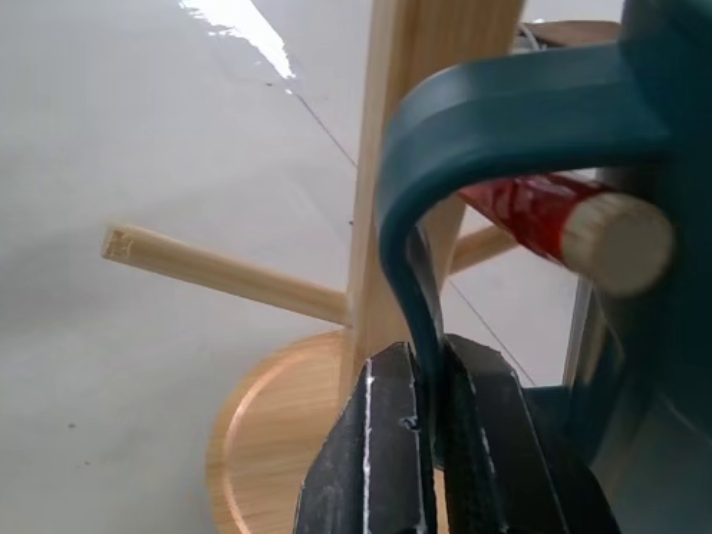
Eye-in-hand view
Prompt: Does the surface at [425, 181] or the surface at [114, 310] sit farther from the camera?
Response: surface at [114, 310]

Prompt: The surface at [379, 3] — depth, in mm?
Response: 114

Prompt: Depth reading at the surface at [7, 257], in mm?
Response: 290

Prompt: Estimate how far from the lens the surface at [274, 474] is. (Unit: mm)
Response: 219

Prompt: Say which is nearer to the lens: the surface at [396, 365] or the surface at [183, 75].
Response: surface at [396, 365]

